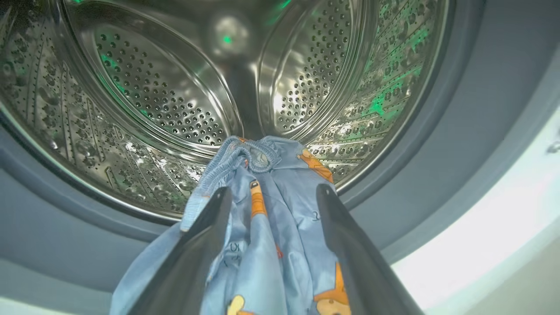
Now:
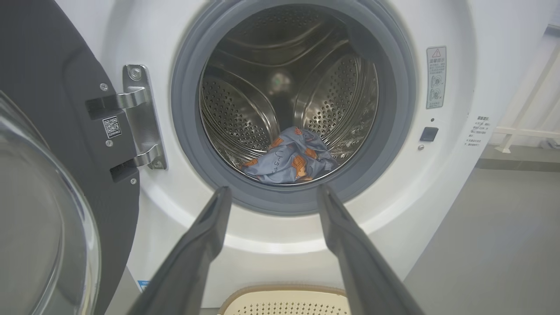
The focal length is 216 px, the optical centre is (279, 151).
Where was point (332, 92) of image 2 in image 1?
[315, 53]
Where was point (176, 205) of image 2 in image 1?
out of view
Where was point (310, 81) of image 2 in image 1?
[281, 33]
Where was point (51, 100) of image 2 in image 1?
out of view
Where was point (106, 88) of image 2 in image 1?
out of view
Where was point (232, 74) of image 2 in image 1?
[146, 19]
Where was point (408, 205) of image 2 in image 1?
[498, 264]
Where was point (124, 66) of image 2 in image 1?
out of view
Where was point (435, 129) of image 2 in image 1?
out of view
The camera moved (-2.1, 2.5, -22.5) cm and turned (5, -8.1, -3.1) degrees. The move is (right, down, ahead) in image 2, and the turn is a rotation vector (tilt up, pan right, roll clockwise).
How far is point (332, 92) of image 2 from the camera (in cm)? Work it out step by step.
Same point in image 1: (315, 53)
Lens distortion: small
With the camera's turn undone = (315, 53) rotated by (-5, 8.1, 3.1) degrees = (350, 75)
Shift in x = 350 - 332 = 18 px
Pixels from centre = 350 - 279 = 71 px
Depth = (focal length · move right - pixels from centre · move ahead) / shift = (216 · (-2.1) - 71 · (-22.5)) / 18 = (-453.6 - (-1597.5)) / 18 = 1143.9 / 18 = 63.6 cm
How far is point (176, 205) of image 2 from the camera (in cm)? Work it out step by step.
Same point in image 1: out of view, so can't triangulate
Depth by eye ≈ 33.1 cm
